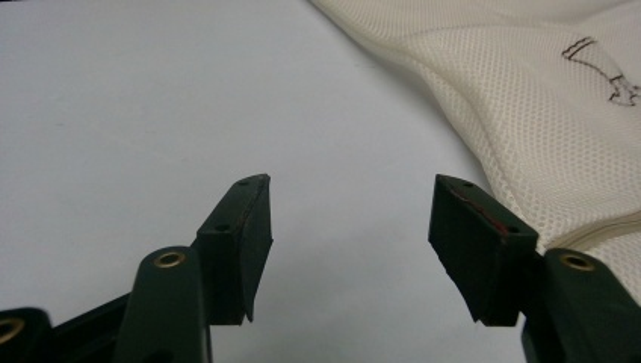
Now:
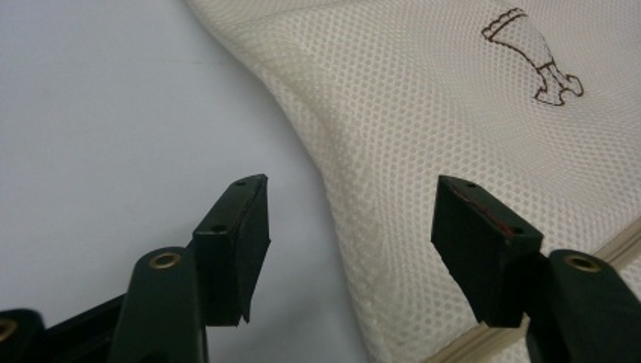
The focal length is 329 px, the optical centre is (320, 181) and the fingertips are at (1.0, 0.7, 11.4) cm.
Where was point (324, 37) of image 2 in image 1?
[459, 46]
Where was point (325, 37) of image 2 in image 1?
[460, 46]
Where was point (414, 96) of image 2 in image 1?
[525, 90]
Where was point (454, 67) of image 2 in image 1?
[547, 75]
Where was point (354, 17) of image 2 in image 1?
[477, 35]
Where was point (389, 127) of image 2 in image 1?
[515, 109]
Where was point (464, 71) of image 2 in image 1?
[551, 76]
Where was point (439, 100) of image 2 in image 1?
[543, 94]
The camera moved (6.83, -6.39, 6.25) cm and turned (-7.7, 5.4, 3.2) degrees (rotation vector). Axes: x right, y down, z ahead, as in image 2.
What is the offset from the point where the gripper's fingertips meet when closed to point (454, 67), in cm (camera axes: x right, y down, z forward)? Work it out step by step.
Same point in image 1: (547, 75)
Lens distortion: small
Without the rotation = (547, 75) rotated by (7.7, -5.4, -3.2) degrees = (507, 20)
Shift in x = 507 - 454 = 53 px
Pixels from centre = 507 - 320 = 187 px
Depth = (focal length * move right - pixels from centre * move ahead) / shift = (329 * 6.83 - 187 * 6.25) / 53 = (2247.07 - 1168.75) / 53 = 1078.32 / 53 = 20.3 cm
Right of the camera = (x - centre x) * depth / focal length = (454 - 320) * 20.3 / 329 = 8.3 cm
Down from the camera = (y - centre y) * depth / focal length = (67 - 181) * 20.3 / 329 = -7.0 cm
From the fingertips = (right, down, depth) - fingertips = (8.3, -7.0, 20.3) - (1.0, 0.7, 11.4) = (7.3, -7.7, 8.9) cm
Between the fingers? no
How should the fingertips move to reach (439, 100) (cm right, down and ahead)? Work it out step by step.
Same point in image 1: (543, 94)
Lens distortion: small
Without the rotation = (543, 94) rotated by (7.7, -5.4, -3.2) degrees = (503, 40)
Shift in x = 503 - 439 = 64 px
Pixels from centre = 503 - 320 = 183 px
Depth = (focal length * move right - pixels from centre * move ahead) / shift = (329 * 6.83 - 183 * 6.25) / 64 = (2247.07 - 1143.75) / 64 = 1103.32 / 64 = 17.2 cm
Right of the camera = (x - centre x) * depth / focal length = (439 - 320) * 17.2 / 329 = 6.2 cm
Down from the camera = (y - centre y) * depth / focal length = (100 - 181) * 17.2 / 329 = -4.2 cm
From the fingertips = (right, down, depth) - fingertips = (6.2, -4.2, 17.2) - (1.0, 0.7, 11.4) = (5.2, -4.9, 5.8) cm
Between the fingers? no
